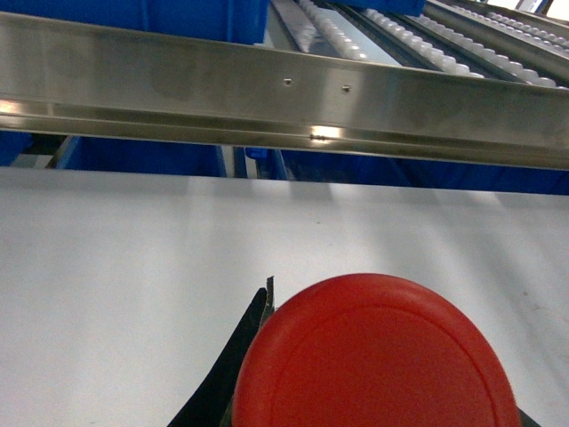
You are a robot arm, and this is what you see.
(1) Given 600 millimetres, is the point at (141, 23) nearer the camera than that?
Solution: Yes.
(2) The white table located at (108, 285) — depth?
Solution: 335 millimetres.
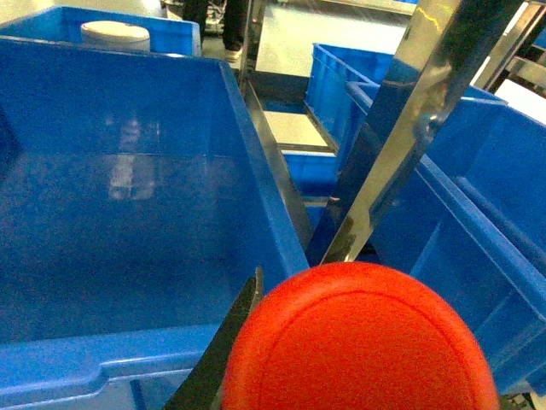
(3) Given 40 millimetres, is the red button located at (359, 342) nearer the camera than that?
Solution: No.
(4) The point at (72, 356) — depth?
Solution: 154 millimetres.
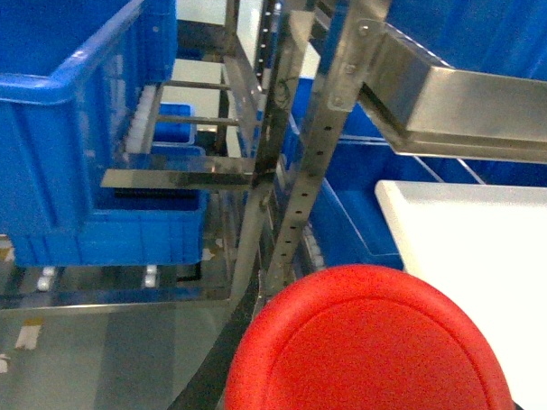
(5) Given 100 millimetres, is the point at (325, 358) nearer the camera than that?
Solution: Yes.
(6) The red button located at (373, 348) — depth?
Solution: 68 millimetres.
